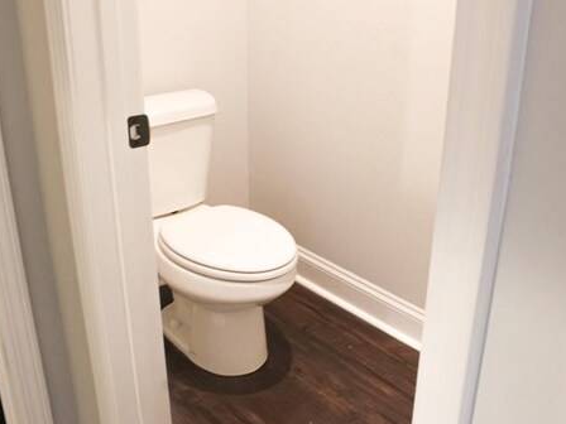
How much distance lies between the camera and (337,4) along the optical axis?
210 cm

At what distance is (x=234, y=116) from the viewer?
2.52 metres

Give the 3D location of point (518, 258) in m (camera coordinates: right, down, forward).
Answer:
(0.23, 0.04, 0.63)

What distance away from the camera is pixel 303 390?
2043mm

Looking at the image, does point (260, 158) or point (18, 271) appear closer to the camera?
point (18, 271)

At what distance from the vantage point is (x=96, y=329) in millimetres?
1374

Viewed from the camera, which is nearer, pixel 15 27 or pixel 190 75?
pixel 15 27

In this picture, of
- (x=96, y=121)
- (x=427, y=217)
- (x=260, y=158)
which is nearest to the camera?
(x=96, y=121)

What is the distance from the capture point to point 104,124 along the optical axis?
120 cm

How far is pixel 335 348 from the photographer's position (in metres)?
2.23

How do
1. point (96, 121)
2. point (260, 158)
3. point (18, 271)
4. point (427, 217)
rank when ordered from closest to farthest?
1. point (96, 121)
2. point (18, 271)
3. point (427, 217)
4. point (260, 158)

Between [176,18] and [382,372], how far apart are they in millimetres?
1347

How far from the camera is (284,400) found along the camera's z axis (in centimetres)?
200

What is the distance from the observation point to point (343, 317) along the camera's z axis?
2.40 m

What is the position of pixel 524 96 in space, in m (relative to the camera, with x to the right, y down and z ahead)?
(0.22, -0.10, 0.58)

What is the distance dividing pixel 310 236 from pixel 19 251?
4.21 feet

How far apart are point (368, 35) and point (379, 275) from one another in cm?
81

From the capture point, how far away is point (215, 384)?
2079 mm

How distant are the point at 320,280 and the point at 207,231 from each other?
67 cm

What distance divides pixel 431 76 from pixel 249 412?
1114 mm

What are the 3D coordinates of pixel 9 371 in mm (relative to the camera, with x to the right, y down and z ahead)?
(-609, 356, 1519)

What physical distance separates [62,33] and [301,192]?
145 centimetres

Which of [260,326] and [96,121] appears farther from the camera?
[260,326]
